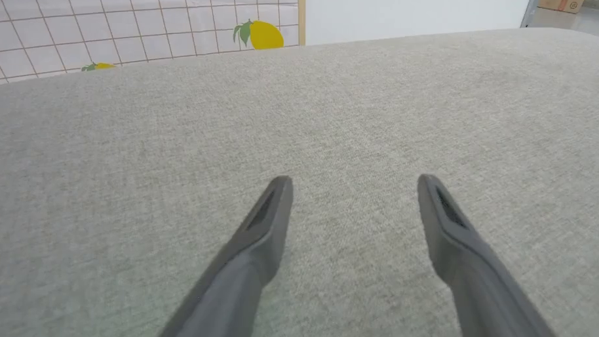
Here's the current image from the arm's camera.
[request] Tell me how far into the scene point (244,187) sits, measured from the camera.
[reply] The z-distance from the camera to point (244,187) is 5.9 in.
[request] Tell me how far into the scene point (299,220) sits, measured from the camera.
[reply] The z-distance from the camera to point (299,220) is 5.2 in.
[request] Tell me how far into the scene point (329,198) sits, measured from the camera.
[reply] The z-distance from the camera to point (329,198) is 5.6 in.
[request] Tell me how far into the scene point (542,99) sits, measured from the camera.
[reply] The z-distance from the camera to point (542,99) is 8.6 in.
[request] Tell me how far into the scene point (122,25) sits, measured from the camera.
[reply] The z-distance from the camera to point (122,25) is 27.0 in.
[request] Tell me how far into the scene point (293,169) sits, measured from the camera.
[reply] The z-distance from the camera to point (293,169) is 6.2 in.
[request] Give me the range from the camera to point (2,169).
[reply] Seen from the camera, point (2,169) lies at a depth of 6.4 in.
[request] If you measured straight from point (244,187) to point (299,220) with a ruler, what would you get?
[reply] distance from point (244,187) to point (299,220) is roughly 1.2 in
